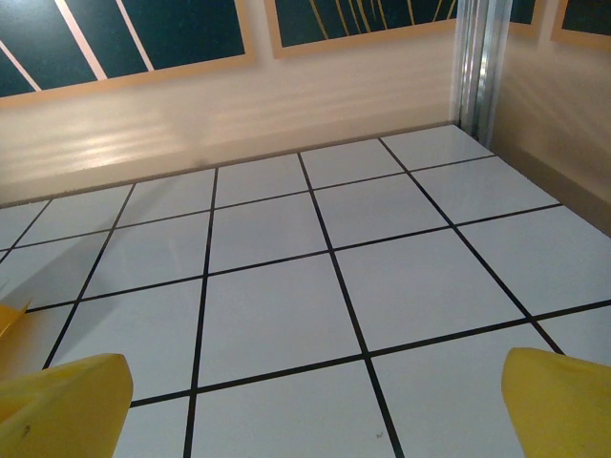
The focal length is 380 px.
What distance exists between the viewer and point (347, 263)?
11.16 inches

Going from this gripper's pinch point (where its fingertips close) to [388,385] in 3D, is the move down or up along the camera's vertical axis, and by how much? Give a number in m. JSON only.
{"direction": "down", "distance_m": 0.046}

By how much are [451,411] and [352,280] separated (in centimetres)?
10.7

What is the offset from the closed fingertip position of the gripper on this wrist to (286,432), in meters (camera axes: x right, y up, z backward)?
(-0.011, -0.065, -0.093)

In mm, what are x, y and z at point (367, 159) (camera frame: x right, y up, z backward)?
(69, 81, -419)

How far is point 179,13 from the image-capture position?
0.399 m

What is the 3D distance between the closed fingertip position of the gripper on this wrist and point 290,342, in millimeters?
143

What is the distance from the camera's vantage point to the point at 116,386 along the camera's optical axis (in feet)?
0.291

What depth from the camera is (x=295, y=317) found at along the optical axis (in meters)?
0.247

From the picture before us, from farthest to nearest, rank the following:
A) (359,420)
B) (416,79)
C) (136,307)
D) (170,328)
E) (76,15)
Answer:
(416,79) → (76,15) → (136,307) → (170,328) → (359,420)

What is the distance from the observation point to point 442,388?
19.4 cm

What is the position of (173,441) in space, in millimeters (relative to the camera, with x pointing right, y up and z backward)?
(-67, -106, -190)

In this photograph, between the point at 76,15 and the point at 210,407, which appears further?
the point at 76,15

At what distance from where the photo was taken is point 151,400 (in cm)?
21.1

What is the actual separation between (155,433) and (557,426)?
7.41 inches

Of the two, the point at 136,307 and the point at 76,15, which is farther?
the point at 76,15

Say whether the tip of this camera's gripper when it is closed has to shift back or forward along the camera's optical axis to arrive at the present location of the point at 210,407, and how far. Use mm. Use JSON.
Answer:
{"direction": "forward", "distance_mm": 109}

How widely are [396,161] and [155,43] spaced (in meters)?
0.294

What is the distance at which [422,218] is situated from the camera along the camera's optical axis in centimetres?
31.7

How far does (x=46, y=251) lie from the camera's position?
0.353 m

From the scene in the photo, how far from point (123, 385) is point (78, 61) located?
1.438ft

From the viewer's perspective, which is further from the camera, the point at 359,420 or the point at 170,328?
the point at 170,328

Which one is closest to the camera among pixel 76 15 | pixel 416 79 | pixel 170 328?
pixel 170 328

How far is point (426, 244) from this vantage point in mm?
289

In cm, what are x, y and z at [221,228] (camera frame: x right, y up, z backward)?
(-7.7, 0.4, -34.5)

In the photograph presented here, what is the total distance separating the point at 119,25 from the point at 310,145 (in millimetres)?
249

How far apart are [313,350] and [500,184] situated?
0.240 meters
